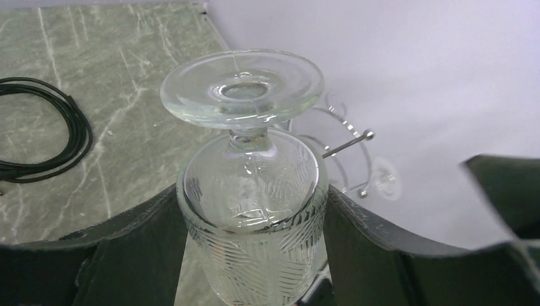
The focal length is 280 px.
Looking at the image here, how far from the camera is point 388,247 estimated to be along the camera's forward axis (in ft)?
0.220

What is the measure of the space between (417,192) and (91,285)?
0.647 m

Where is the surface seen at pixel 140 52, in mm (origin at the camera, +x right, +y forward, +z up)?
(-261, 554, 207)

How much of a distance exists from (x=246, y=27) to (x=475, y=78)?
19.89 inches

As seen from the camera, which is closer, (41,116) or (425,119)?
(41,116)

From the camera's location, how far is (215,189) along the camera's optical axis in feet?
0.354

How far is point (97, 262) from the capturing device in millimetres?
64

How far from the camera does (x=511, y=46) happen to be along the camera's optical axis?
40.8 cm

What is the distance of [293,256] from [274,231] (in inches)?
0.84

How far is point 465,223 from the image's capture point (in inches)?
21.94

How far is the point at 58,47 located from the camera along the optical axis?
46.6cm

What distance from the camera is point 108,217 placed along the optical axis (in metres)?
0.415

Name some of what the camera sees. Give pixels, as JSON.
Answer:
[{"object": "wine glass", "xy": [251, 178]}, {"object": "coiled black cable", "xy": [44, 140]}]

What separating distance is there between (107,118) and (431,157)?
0.609 meters

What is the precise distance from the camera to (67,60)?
466 millimetres

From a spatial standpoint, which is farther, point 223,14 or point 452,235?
point 223,14

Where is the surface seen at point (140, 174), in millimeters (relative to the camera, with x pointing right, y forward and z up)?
(-219, 465, -34)

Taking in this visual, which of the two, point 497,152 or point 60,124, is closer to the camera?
point 60,124
